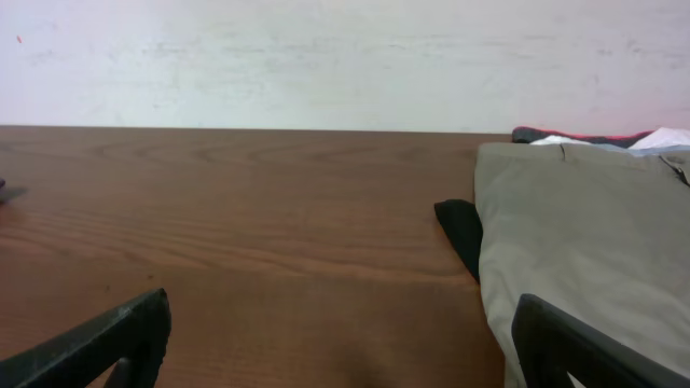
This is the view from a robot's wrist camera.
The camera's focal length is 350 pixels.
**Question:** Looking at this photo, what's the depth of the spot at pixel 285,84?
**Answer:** 59.6cm

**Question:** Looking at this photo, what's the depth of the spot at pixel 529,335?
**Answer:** 8.8cm

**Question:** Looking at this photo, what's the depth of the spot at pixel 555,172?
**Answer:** 41.1cm

